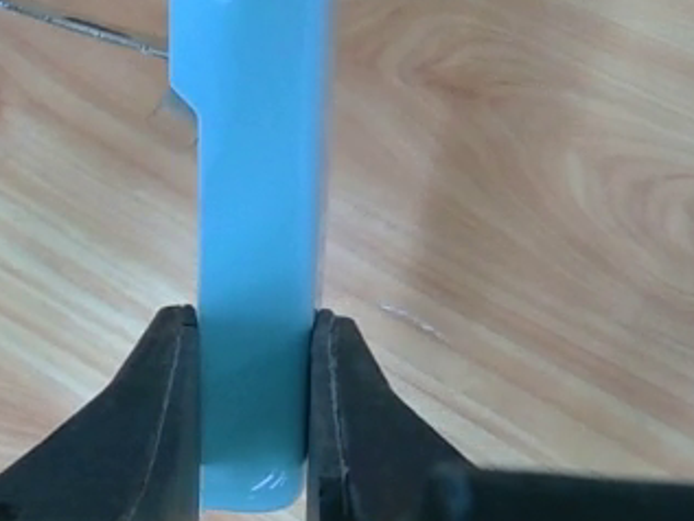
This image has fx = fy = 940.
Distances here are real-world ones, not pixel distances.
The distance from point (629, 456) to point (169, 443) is fifteen centimetres.
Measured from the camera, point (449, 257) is twenty-three centimetres away.
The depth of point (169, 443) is ten centimetres.
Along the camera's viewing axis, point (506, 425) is twenty-three centimetres out.
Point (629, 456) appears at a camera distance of twenty-two centimetres.
